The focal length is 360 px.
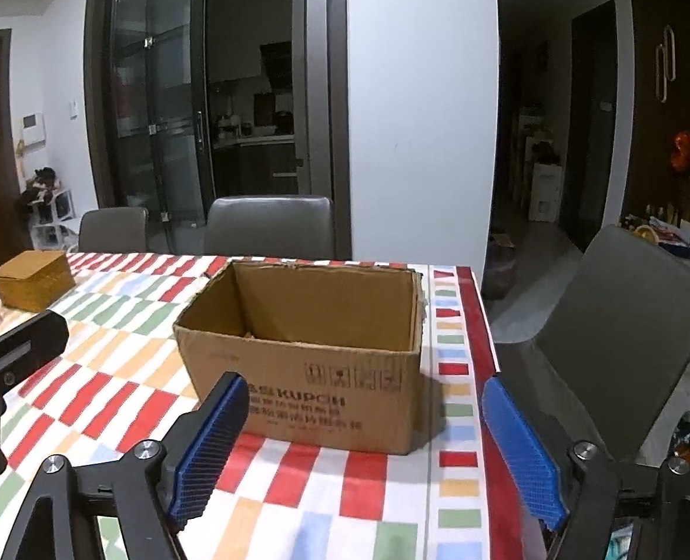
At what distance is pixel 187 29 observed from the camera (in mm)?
1348

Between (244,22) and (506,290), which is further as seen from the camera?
(244,22)

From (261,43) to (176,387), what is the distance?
371.5cm

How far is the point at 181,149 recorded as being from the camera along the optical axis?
166.3 centimetres

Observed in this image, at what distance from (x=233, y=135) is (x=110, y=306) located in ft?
11.185

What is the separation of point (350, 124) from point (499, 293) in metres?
1.281

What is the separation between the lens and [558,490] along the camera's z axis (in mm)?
64

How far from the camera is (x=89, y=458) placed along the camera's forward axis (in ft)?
1.042

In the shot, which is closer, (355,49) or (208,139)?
(355,49)

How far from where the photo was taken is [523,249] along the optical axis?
2.647 metres

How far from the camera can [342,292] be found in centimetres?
42.3

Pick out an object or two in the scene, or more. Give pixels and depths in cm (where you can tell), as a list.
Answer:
- table (268, 539): 26.1 cm
- open-topped cardboard box (301, 382): 30.8 cm
- checkered tablecloth (337, 488): 31.3 cm
- woven box (32, 278)

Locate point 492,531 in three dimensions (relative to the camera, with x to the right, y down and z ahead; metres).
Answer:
(0.129, 0.229, 0.250)

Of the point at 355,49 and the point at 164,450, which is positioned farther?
the point at 355,49

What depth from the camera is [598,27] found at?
1.854 meters

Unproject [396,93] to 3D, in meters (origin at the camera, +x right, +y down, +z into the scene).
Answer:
(0.189, -0.717, 1.249)

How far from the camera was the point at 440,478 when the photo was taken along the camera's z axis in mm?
314

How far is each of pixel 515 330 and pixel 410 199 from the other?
89.8 centimetres
